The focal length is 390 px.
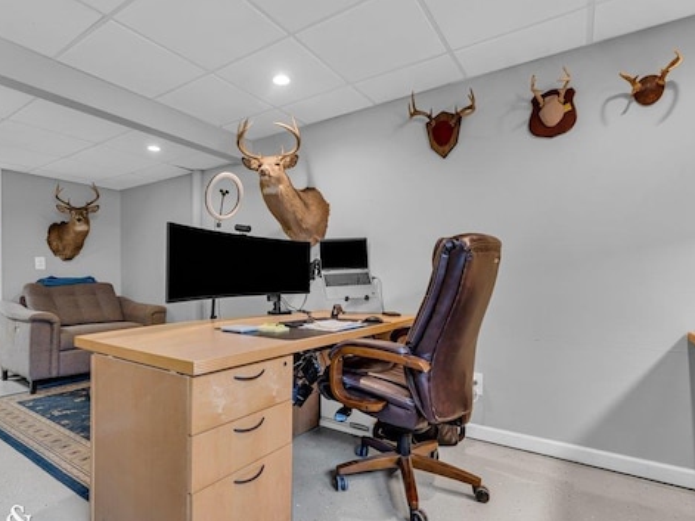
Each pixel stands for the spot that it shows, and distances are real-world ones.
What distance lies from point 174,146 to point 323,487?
9.77 feet

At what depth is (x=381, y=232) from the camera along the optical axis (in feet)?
9.72

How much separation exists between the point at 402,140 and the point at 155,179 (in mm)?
3178

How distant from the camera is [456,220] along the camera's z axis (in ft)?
8.88

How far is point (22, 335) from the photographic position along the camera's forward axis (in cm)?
330

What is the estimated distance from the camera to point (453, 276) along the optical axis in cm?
152

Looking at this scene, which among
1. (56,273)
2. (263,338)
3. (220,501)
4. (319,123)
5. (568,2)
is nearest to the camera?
(220,501)

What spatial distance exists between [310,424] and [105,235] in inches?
155

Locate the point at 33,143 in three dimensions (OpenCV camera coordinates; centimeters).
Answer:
(-275, -102, 322)

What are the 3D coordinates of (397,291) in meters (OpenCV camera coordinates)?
(0.34, 0.23, 2.89)

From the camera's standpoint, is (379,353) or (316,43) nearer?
(379,353)

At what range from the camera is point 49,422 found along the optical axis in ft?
8.49

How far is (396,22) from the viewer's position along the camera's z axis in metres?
2.10

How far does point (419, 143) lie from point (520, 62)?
724 mm

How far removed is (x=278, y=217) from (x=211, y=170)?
71.0 inches

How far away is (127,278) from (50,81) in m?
3.21

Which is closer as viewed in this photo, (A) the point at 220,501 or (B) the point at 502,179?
(A) the point at 220,501

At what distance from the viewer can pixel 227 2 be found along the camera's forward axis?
73.5 inches

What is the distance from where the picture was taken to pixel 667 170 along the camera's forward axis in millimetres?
2225

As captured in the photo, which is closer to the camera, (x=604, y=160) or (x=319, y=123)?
(x=604, y=160)

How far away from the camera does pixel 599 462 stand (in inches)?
89.0

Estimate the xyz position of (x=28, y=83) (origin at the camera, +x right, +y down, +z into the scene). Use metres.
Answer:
(-1.85, -1.02, 2.14)

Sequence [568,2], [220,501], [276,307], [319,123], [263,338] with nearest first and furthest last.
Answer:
[220,501]
[263,338]
[568,2]
[276,307]
[319,123]
